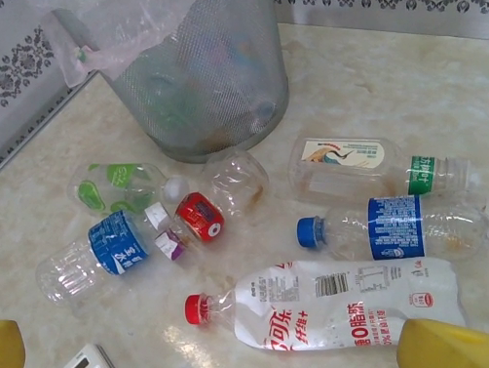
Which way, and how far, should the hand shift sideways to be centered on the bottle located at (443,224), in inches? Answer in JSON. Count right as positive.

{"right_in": 7.6}

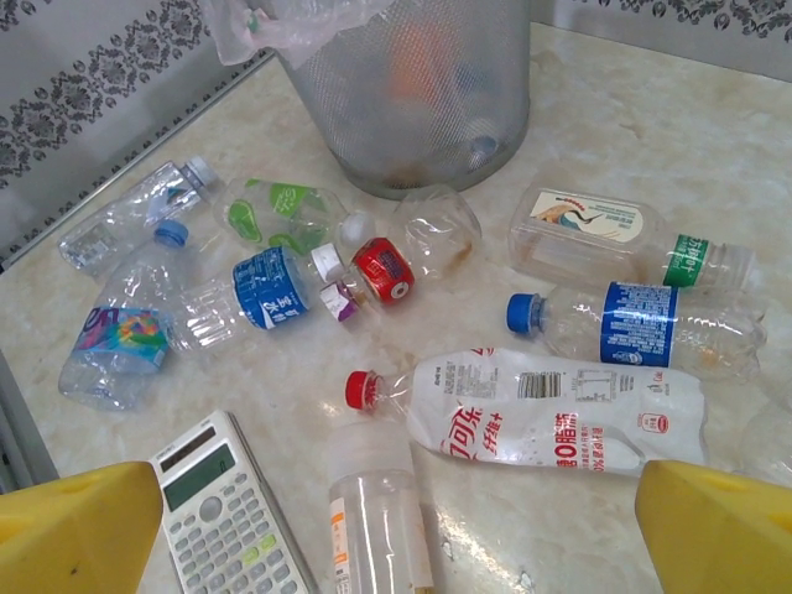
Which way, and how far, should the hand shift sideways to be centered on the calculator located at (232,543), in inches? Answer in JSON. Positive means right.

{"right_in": -4.6}

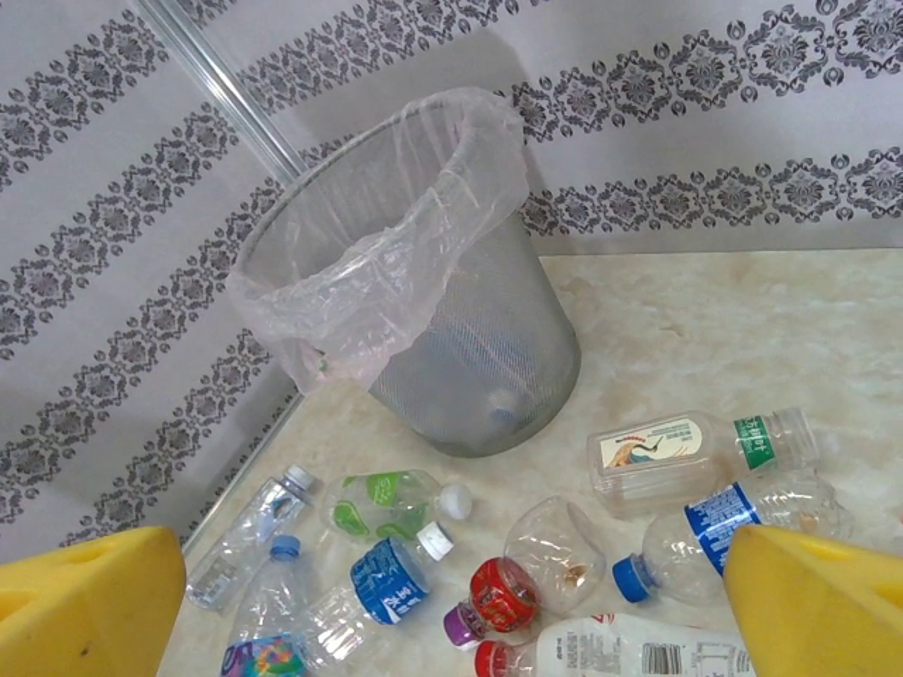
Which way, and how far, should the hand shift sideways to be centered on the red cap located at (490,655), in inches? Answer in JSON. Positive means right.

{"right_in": 1.1}

